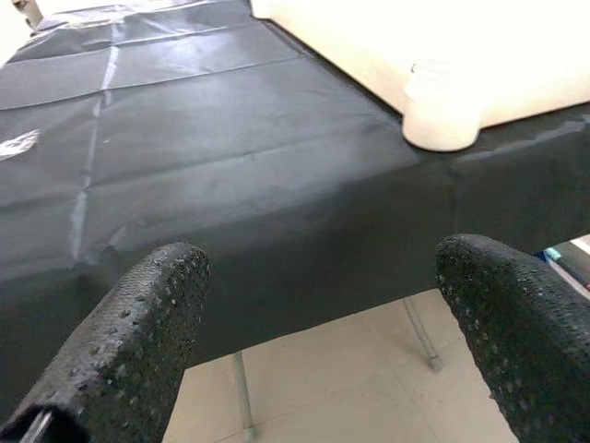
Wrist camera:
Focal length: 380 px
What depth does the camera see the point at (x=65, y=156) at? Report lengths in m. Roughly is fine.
It's 0.34 meters away.

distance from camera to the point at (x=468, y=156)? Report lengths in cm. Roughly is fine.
29 centimeters.

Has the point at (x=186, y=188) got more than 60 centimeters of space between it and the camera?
no

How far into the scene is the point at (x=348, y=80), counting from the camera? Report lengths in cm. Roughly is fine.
I'd say 42 centimeters.

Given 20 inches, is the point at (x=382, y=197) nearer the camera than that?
yes

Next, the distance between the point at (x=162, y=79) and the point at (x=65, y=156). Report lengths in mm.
Somewhere around 178 millimeters.

